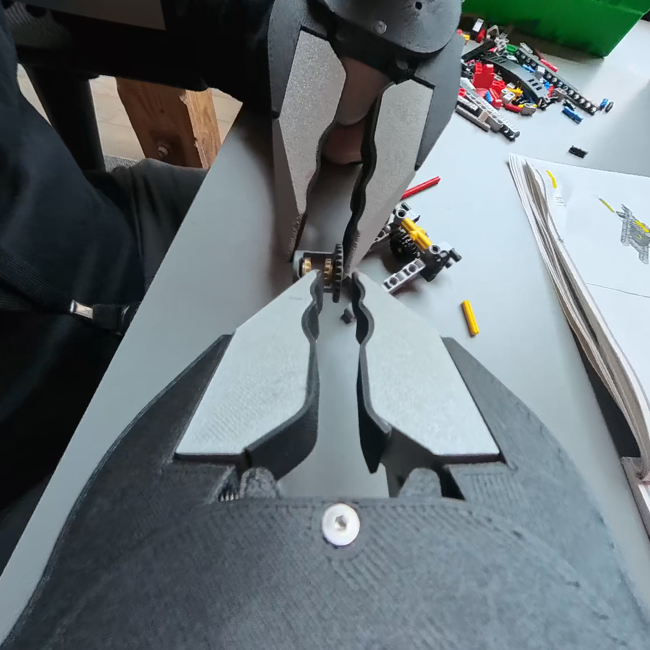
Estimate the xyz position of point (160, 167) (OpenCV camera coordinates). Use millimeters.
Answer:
(-192, -188, 373)

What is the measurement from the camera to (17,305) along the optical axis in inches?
6.36

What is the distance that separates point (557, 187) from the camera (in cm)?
25.5

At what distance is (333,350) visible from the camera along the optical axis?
0.594 ft

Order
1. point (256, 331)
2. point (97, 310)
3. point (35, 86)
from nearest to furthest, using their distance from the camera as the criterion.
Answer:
point (256, 331) < point (97, 310) < point (35, 86)

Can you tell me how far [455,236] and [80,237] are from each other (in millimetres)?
260

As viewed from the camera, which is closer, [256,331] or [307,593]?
[307,593]

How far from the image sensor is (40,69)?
32.1 cm

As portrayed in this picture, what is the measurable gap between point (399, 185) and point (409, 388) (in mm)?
112

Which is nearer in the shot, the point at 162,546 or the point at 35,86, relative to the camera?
the point at 162,546

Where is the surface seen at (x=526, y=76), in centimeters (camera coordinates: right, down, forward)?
(22.1, -27.2, 32.0)

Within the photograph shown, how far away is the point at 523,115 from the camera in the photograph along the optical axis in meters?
0.313

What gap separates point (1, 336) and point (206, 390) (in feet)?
0.535

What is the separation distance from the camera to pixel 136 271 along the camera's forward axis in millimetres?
288

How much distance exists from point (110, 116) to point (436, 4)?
153.1 cm

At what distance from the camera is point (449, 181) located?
0.255 m

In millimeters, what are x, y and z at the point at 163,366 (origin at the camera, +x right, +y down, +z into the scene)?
(-81, 20, 167)

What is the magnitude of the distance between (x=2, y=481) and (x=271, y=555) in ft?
0.791

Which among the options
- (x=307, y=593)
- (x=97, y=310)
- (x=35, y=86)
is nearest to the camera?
(x=307, y=593)

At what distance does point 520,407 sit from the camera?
73 millimetres

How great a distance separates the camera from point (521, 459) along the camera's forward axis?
6.3 cm

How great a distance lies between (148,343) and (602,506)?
24.7 centimetres
